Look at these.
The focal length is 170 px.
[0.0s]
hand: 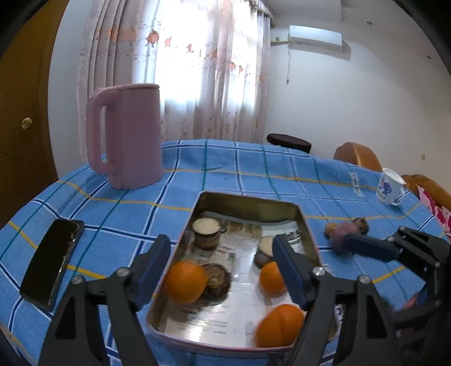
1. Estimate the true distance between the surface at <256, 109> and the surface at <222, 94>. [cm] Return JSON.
{"answer_cm": 84}
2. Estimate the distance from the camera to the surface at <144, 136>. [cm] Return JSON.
{"answer_cm": 30}
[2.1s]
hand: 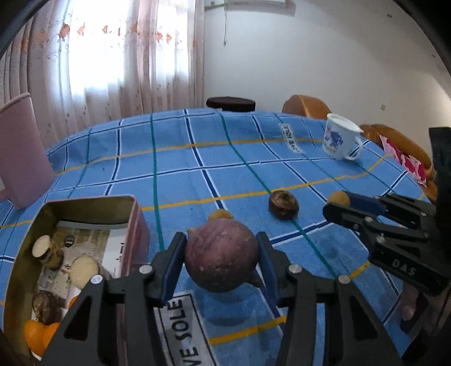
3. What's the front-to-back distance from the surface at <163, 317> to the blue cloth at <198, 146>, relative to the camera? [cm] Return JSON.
{"answer_cm": 23}
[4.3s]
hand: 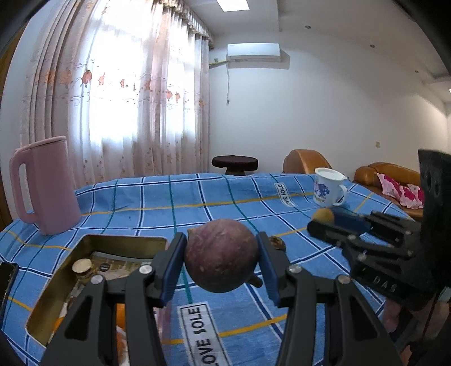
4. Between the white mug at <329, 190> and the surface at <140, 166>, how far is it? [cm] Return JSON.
{"answer_cm": 138}
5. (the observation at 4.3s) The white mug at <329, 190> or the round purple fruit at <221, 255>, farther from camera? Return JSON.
{"answer": "white mug"}
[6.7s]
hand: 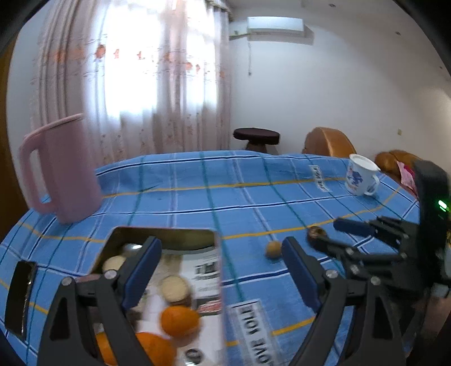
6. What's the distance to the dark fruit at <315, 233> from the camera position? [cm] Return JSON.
{"answer_cm": 24}
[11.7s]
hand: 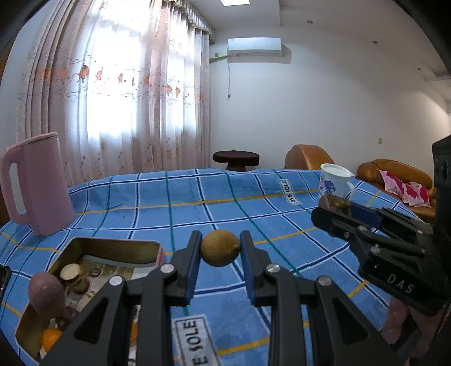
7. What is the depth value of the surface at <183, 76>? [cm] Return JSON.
{"answer_cm": 165}
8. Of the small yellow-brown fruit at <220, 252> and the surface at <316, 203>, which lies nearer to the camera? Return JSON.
{"answer": "small yellow-brown fruit at <220, 252>"}
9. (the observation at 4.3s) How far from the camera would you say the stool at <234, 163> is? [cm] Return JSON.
{"answer_cm": 211}
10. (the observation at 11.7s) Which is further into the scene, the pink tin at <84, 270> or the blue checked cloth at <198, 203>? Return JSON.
{"answer": "blue checked cloth"}
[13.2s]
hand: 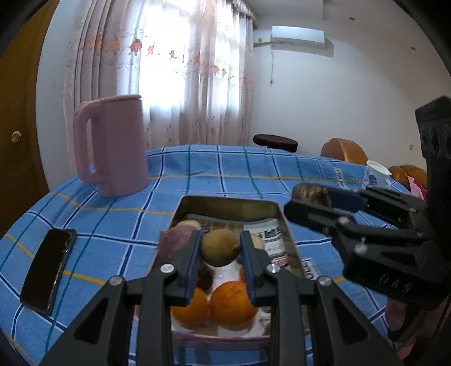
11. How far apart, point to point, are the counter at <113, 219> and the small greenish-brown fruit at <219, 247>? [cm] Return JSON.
{"answer_cm": 24}
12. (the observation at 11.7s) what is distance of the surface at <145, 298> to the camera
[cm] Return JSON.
{"answer_cm": 6}
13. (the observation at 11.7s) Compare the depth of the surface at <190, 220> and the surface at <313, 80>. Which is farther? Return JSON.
{"answer": "surface at <313, 80>"}
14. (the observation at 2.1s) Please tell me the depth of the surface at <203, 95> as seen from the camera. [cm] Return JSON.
{"answer_cm": 227}
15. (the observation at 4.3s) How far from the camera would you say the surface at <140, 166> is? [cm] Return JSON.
{"answer_cm": 135}
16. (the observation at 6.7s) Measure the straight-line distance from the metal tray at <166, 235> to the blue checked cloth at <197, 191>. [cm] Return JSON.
{"answer_cm": 17}
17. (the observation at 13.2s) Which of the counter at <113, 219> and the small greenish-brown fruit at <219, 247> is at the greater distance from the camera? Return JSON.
{"answer": "counter"}
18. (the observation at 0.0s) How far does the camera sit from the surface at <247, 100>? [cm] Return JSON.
{"answer_cm": 194}
